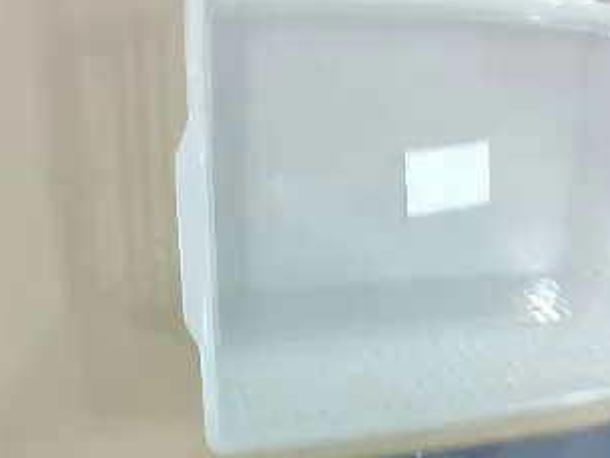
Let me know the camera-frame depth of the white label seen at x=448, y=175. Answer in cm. 39.8 centimetres
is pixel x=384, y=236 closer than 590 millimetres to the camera yep
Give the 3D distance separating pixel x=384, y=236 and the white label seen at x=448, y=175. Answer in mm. 49 millimetres
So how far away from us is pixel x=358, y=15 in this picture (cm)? 36.0 centimetres
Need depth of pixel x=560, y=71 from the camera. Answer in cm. 39.6 centimetres
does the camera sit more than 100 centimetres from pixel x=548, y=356 nope
